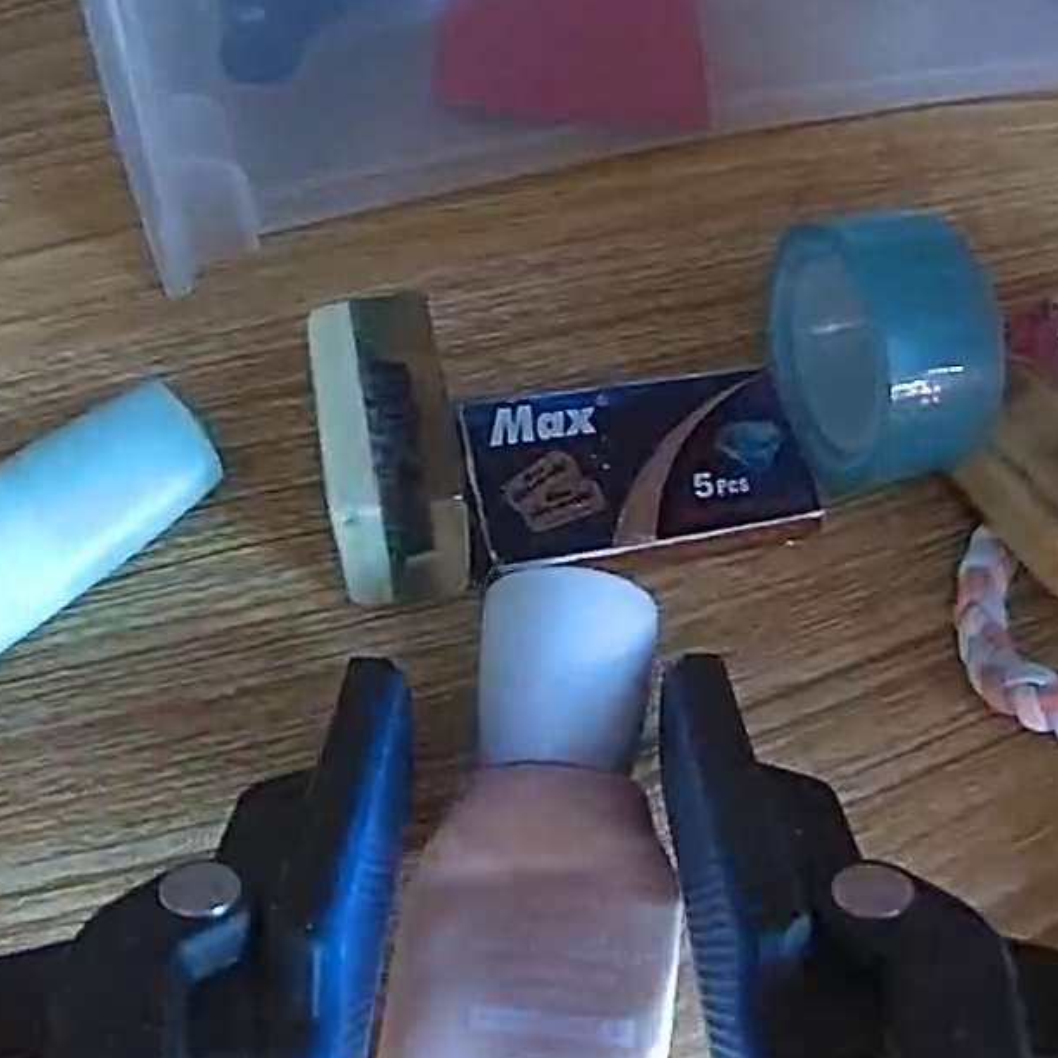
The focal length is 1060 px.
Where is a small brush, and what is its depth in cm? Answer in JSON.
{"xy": [384, 448], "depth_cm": 12.9}
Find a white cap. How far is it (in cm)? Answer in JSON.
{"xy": [567, 671], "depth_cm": 11.6}
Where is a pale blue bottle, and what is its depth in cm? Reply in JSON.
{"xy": [7, 560], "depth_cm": 12.8}
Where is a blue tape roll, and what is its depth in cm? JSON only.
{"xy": [889, 353], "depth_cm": 12.8}
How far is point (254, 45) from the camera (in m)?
0.143
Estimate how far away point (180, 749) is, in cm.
12.8
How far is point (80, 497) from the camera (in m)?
0.135
